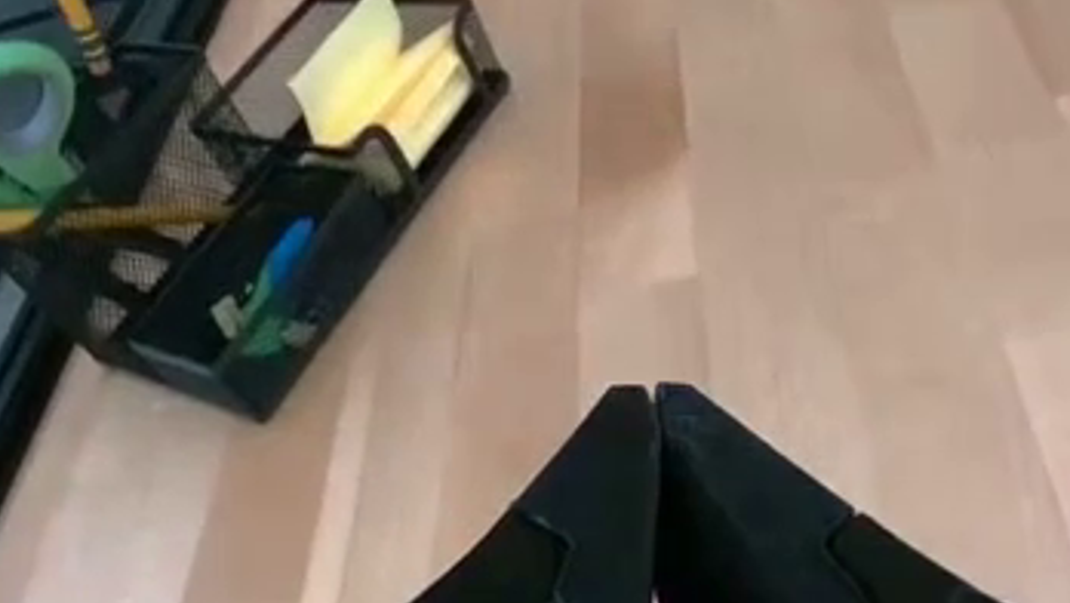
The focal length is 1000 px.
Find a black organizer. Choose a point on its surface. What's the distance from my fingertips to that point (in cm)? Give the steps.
Where the fingertips would meet: pixel (651, 430), depth ≈ 11.0 cm
Black organizer: pixel (198, 143), depth ≈ 42.0 cm
Forward = object depth − fingertip depth = 42.0 − 11.0 = 31.0 cm
Right of the fingertips ≈ -16.3 cm
Down from the fingertips ≈ -6.7 cm
Total distance = √(forward² + right² + down²) = √(31.0² + (-16.3)² + (-6.7)²) = 35.7 cm
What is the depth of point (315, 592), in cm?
32.8
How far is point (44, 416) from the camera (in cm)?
42.3
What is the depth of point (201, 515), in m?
0.36
